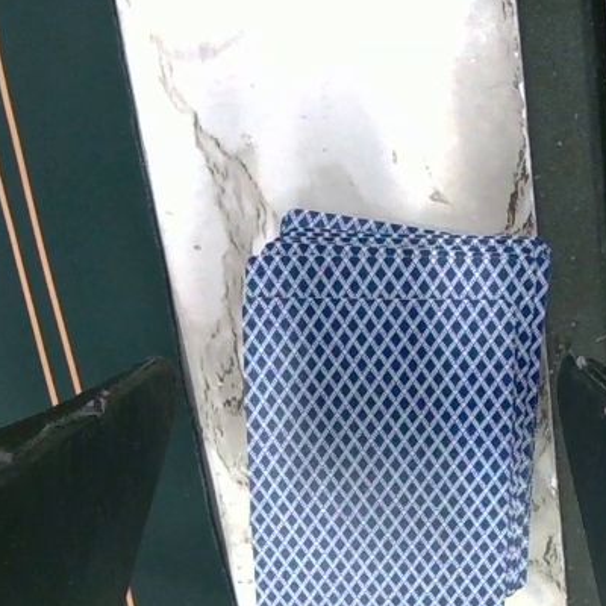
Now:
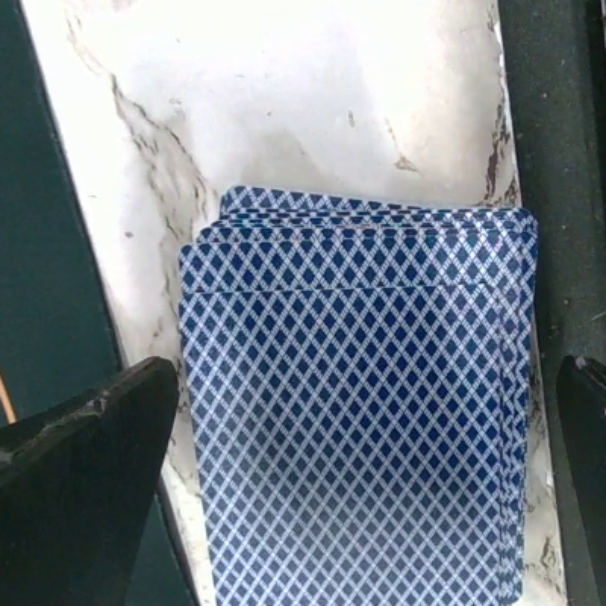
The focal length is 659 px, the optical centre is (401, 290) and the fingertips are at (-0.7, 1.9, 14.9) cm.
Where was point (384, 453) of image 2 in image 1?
[410, 444]
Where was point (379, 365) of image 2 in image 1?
[410, 366]
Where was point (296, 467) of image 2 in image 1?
[333, 453]
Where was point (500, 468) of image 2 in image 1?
[511, 463]
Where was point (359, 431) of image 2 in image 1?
[390, 423]
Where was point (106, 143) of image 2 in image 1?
[185, 169]
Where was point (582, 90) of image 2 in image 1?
[592, 140]
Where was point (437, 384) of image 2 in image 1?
[459, 384]
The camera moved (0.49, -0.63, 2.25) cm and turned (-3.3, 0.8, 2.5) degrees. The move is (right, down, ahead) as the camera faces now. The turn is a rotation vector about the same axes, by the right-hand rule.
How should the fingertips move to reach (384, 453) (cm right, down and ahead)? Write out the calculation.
Match in image 1: (410, 444)
Lens distortion: small
Without the rotation = (410, 444) rotated by (3.3, -0.8, -2.5) degrees = (407, 404)
Parallax in y = 404 - 453 = -49 px
Pixels from centre = 404 - 290 = 114 px
Depth = (focal length * move down - pixels from centre * move ahead) / parallax = (659 * (-0.63) - 114 * 2.25) / (-49) = (-415.17 - 256.5) / (-49) = -671.67 / (-49) = 13.7 cm
Right of the camera = (x - centre x) * depth / focal length = (384 - 401) * 13.7 / 659 = -0.4 cm
Down from the camera = (y - centre y) * depth / focal length = (453 - 290) * 13.7 / 659 = 3.4 cm
From the fingertips = (right, down, depth) - fingertips = (-0.4, 3.4, 13.7) - (-0.7, 1.9, 14.9) = (0.3, 1.5, -1.2) cm
Between the fingers? yes
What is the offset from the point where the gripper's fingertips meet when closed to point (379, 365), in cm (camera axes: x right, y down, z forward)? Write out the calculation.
Match in image 1: (410, 366)
Lens distortion: small
Without the rotation = (410, 366) rotated by (3.3, -0.8, -2.5) degrees = (403, 327)
Parallax in y = 327 - 365 = -38 px
Pixels from centre = 327 - 290 = 37 px
Depth = (focal length * move down - pixels from centre * move ahead) / parallax = (659 * (-0.63) - 37 * 2.25) / (-38) = (-415.17 - 83.25) / (-38) = -498.42 / (-38) = 13.1 cm
Right of the camera = (x - centre x) * depth / focal length = (379 - 401) * 13.1 / 659 = -0.4 cm
Down from the camera = (y - centre y) * depth / focal length = (365 - 290) * 13.1 / 659 = 1.5 cm
From the fingertips = (right, down, depth) - fingertips = (-0.4, 1.5, 13.1) - (-0.7, 1.9, 14.9) = (0.3, -0.4, -1.8) cm
Between the fingers? maybe
